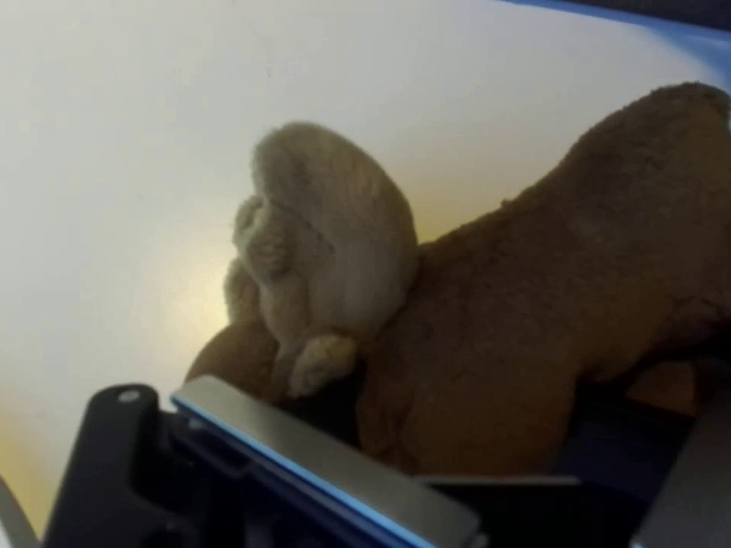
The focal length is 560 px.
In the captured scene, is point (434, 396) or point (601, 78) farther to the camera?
point (601, 78)

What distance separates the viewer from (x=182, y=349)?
0.15 m

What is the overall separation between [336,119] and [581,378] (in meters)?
0.10

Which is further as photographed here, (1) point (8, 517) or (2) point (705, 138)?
(1) point (8, 517)

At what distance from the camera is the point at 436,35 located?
171 mm

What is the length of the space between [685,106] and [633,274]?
0.100ft

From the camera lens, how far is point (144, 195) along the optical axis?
6.34 inches

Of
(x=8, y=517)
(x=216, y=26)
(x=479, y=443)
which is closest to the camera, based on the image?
(x=479, y=443)

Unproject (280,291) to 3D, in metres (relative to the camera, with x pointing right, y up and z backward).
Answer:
(-0.017, -0.004, -0.108)

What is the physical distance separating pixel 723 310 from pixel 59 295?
0.16 metres

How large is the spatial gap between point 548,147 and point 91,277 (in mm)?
135

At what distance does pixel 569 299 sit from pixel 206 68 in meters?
0.13

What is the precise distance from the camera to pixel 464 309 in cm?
10.4

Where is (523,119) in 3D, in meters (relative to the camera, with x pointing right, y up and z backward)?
(0.045, 0.044, -0.163)

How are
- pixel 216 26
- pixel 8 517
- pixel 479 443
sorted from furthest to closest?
pixel 216 26 > pixel 8 517 > pixel 479 443

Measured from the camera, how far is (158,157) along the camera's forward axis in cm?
16.4

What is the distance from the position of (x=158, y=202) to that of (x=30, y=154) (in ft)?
0.15

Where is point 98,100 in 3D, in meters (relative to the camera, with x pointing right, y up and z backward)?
(-0.083, 0.054, -0.169)

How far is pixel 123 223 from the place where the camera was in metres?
0.16

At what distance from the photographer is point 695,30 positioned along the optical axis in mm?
167

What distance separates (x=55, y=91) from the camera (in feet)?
0.56

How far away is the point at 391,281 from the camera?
0.11 m

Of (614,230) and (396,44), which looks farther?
(396,44)
